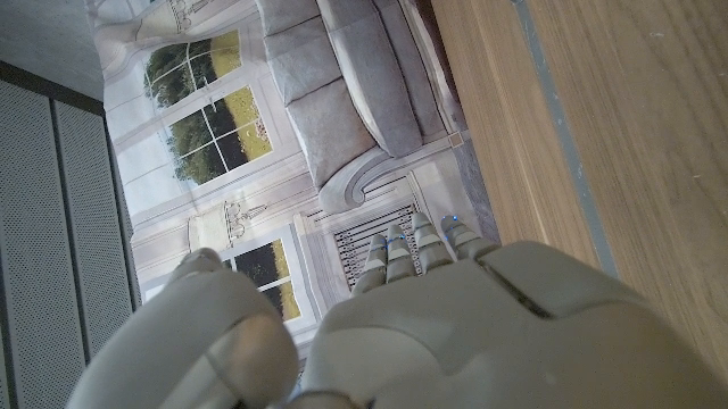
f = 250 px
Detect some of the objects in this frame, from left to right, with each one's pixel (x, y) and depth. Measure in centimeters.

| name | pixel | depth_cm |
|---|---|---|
| gray perforated panel | [87, 167] | 115.0 |
| gray perforated panel | [126, 227] | 123.0 |

